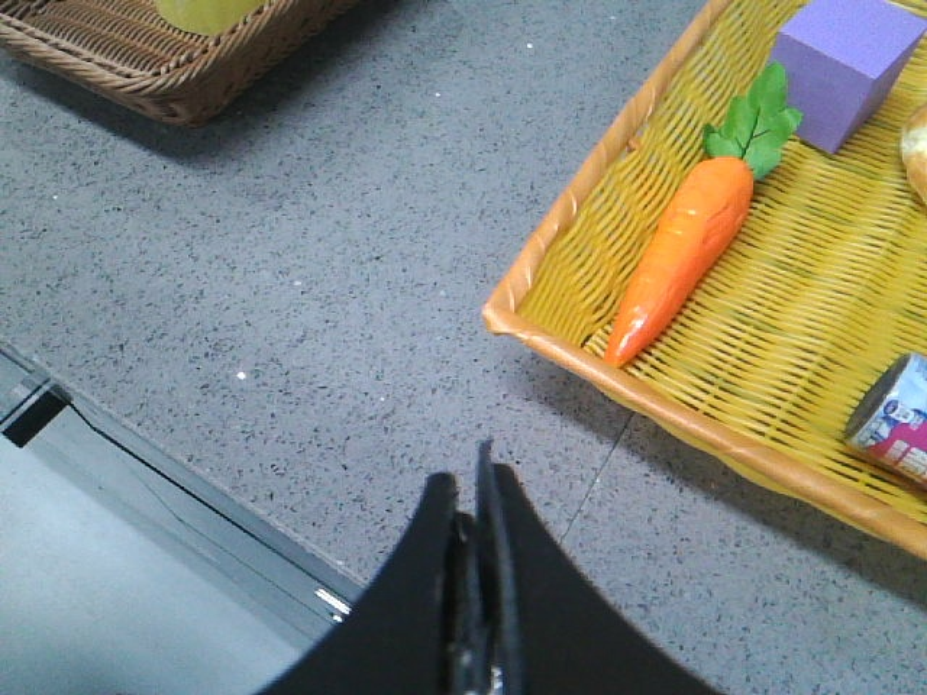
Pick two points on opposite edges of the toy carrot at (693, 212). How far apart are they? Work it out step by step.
Actual span ≈ 3.7 cm
Opposite edges: (671, 199), (733, 236)
Apparent span = √((733 - 671)² + (236 - 199)²) = 72 px
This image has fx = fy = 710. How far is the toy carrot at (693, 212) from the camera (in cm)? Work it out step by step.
Depth = focal length × actual span / apparent span = 710 × 3.7 / 72 = 36.5 cm
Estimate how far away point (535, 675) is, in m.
0.063
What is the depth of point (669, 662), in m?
0.065
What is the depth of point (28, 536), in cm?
113.4
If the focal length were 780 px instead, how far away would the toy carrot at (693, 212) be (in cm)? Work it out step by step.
Depth = focal length × actual span / apparent span = 780 × 3.7 / 72 = 40.1 cm
